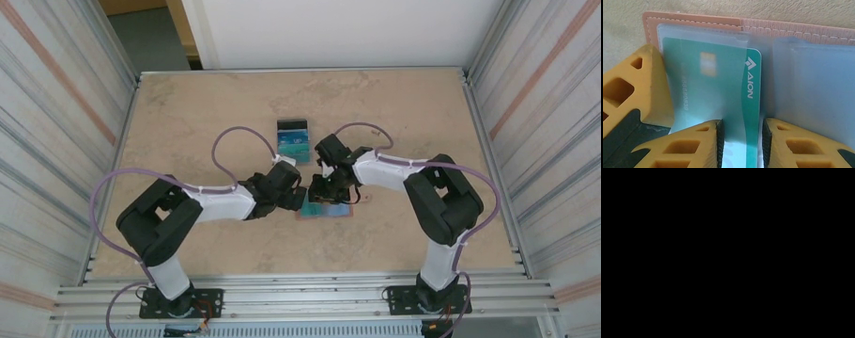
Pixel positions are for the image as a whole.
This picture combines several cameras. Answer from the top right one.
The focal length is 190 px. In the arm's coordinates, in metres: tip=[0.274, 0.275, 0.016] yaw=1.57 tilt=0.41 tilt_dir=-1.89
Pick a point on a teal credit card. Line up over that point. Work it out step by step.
Teal credit card: at (751, 84)
Spot straight below the gripper: (744, 127)
Gap right in the picture ~ 0.006 m
Gap up in the picture ~ 0.027 m
Picture right, in the arm's axes = (cos(yaw), sin(yaw)) = (cos(1.57), sin(1.57)) = (0.001, 1.000)
Picture up, in the arm's axes = (-sin(yaw), cos(yaw)) = (-1.000, 0.001)
Move = gap right * picture right + gap up * picture up = 0.006 * (0.001, 1.000) + 0.027 * (-1.000, 0.001) = (-0.027, 0.006) m
Goal = tip + move = (0.274, 0.275) + (-0.027, 0.006) = (0.247, 0.281) m
Length of the move = sqrt((-0.027)**2 + 0.006**2) = 0.028 m
Lined up to begin with (within 0.02 m)? 0.028 >= 0.02, so no
